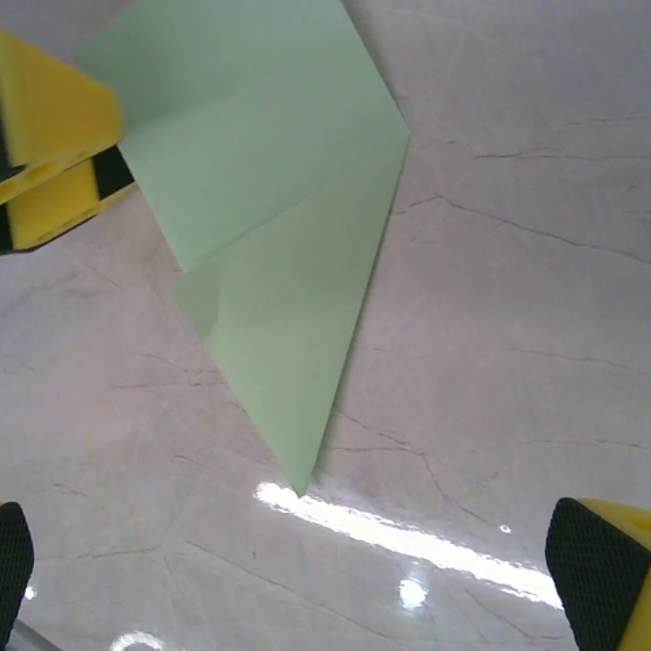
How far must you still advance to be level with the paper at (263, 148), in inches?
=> Approx. 5.8 in.
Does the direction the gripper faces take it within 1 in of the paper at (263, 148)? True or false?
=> False.
